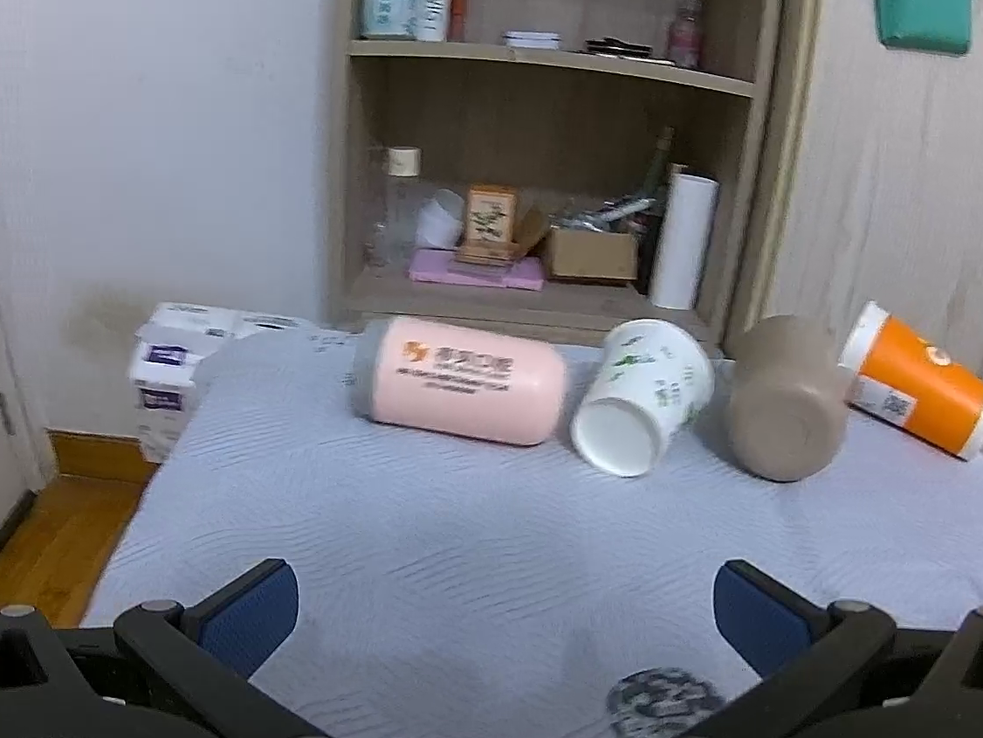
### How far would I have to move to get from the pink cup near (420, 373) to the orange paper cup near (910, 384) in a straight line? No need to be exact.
36 cm

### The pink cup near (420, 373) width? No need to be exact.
6 cm

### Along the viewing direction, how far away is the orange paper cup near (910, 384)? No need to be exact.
42 cm

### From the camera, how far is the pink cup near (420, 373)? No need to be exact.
35 cm

